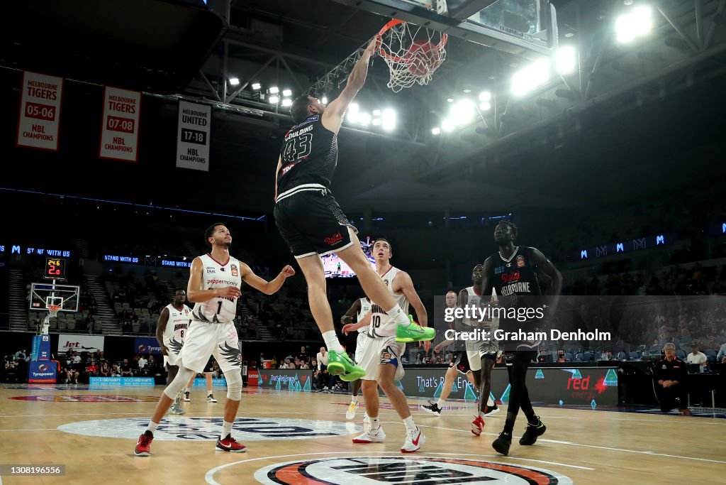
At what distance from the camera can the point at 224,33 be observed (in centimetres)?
1331

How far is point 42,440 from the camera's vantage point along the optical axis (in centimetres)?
586

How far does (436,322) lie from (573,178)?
917 centimetres

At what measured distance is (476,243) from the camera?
107 ft

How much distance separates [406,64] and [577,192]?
21.2m

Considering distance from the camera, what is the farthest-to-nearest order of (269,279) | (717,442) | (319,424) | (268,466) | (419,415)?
1. (269,279)
2. (419,415)
3. (319,424)
4. (717,442)
5. (268,466)

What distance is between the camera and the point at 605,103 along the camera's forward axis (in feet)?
51.1

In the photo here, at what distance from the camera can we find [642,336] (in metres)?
19.6

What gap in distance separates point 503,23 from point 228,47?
38.8 ft

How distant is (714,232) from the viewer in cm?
2083

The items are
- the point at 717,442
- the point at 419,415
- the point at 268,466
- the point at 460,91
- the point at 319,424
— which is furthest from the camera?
the point at 460,91

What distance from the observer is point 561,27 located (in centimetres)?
1512

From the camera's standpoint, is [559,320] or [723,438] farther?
[559,320]

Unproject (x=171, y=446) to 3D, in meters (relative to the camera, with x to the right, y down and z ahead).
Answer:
(-1.81, 1.92, 5.64)

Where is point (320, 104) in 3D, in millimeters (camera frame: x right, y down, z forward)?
(-346, -1115, 4816)

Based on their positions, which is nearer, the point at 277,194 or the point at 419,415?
the point at 277,194

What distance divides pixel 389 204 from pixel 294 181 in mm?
26873

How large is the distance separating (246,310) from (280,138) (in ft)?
45.3

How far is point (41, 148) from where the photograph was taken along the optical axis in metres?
14.8

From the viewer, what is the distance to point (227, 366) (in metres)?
5.68

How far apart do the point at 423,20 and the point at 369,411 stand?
5.74 m

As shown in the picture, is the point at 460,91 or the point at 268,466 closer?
the point at 268,466

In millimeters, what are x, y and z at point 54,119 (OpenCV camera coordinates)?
(-7815, -3112, 15148)
